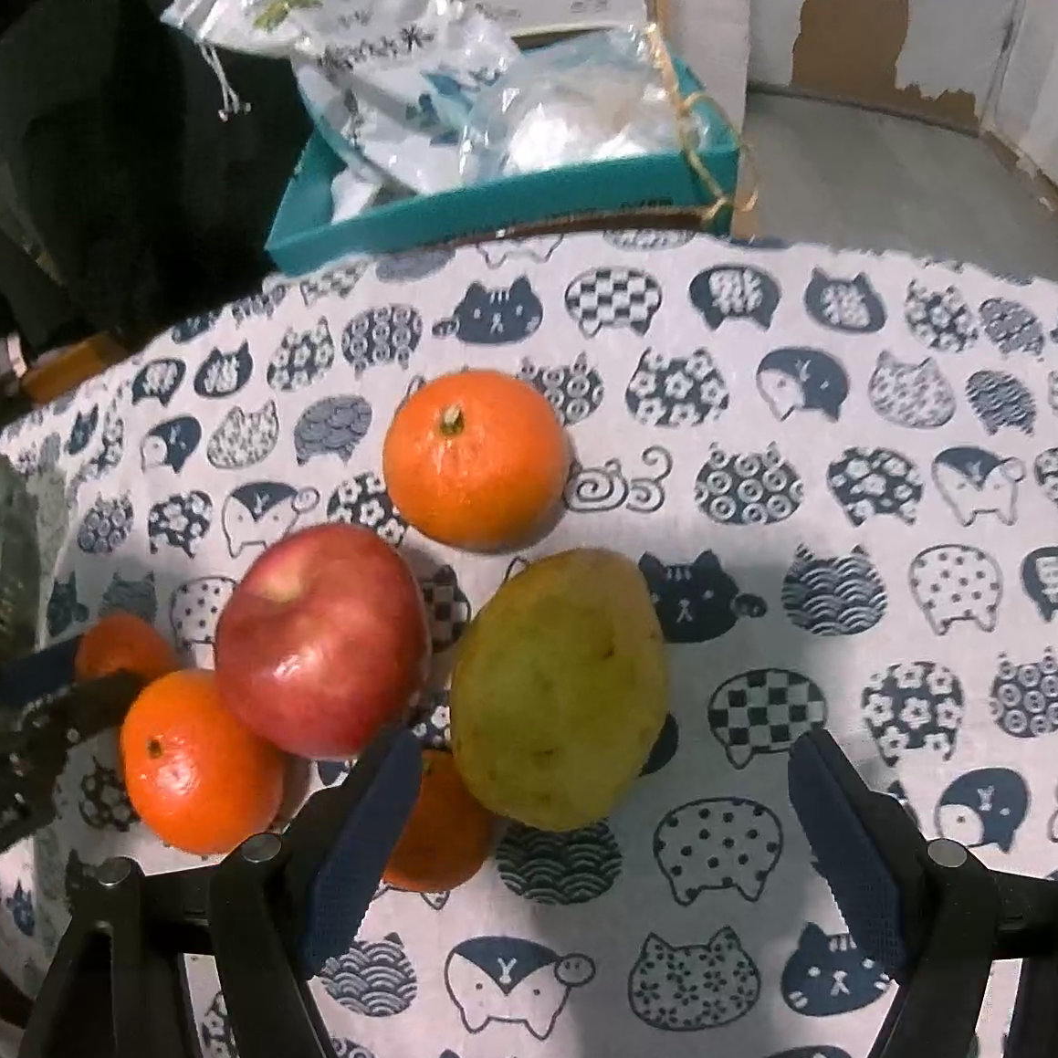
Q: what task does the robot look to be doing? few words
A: probably picking up fruit
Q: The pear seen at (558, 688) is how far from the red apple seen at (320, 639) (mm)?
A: about 65 mm
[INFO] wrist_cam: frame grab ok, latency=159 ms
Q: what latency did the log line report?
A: 159 ms
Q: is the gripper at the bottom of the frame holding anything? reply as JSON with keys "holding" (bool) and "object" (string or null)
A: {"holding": false, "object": null}
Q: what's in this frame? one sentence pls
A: A wrist-camera view of a table with a cat-print cloth, with several orange citrus fruits, a red apple and a yellow-green pear-like fruit on it, black gripper fingers in the foreground and a teal box of plastic bags behind.
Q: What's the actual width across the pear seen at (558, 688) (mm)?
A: about 56 mm
